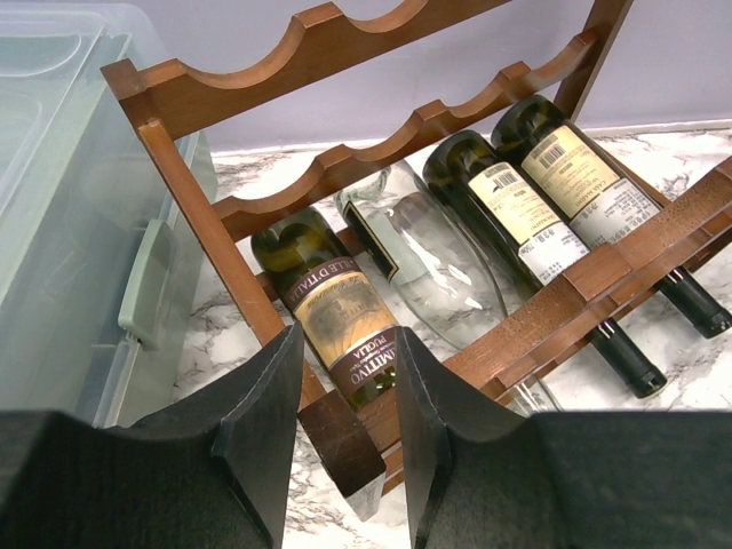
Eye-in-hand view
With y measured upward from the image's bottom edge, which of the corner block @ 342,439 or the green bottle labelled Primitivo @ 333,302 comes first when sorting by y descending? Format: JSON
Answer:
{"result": "the green bottle labelled Primitivo"}
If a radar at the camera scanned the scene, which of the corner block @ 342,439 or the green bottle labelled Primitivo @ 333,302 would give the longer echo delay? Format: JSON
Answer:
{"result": "the green bottle labelled Primitivo"}
